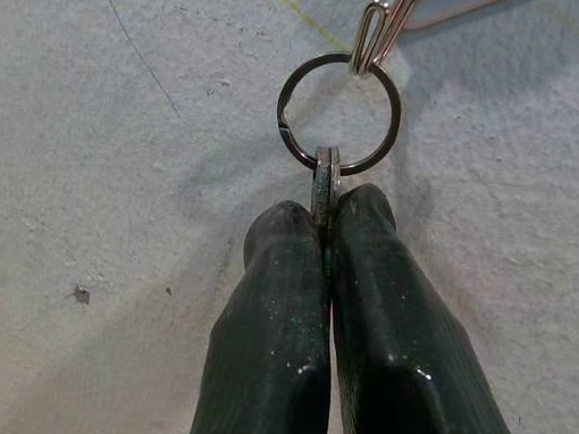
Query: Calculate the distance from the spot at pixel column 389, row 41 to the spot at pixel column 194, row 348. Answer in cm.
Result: Around 11.2 centimeters, point to point.
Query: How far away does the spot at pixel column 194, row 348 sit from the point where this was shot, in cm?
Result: 15.4 centimeters from the camera.
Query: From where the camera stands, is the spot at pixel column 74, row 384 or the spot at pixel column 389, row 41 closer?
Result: the spot at pixel column 389, row 41
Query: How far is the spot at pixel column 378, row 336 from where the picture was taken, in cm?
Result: I'd estimate 6.1 centimeters.
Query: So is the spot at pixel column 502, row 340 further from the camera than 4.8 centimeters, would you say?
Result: Yep
